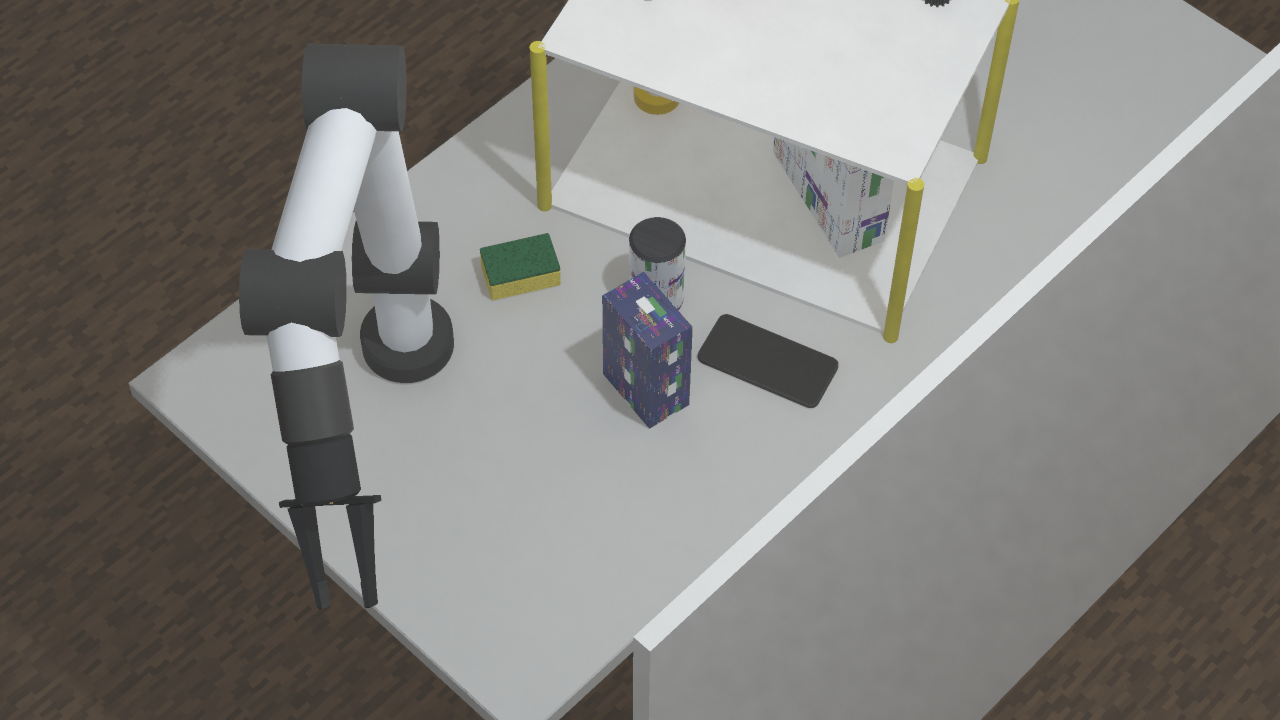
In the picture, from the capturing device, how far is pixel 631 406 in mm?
2730

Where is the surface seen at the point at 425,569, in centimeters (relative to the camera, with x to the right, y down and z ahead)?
(-23.9, 23.3, 261.2)

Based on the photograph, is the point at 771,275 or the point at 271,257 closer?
the point at 271,257

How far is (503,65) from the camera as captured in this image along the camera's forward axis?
3895 mm

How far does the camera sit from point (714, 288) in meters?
2.831

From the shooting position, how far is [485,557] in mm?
2621

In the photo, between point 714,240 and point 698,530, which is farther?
point 714,240

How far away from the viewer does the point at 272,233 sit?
12.125 feet

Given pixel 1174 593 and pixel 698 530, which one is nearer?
pixel 698 530

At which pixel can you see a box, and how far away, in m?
(646, 349), 2.593 m

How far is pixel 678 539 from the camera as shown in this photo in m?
2.635

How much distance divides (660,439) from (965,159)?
0.562 metres

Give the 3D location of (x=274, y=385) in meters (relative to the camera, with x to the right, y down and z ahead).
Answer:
(-0.346, 0.024, 2.225)

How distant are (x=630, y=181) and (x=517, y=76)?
101.8 cm

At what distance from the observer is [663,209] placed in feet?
9.476

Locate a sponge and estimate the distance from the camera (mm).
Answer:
[520, 266], 2803 mm

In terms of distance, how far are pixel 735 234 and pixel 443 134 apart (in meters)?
1.061

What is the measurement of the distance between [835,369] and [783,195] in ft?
0.867

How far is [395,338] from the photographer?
2713 millimetres
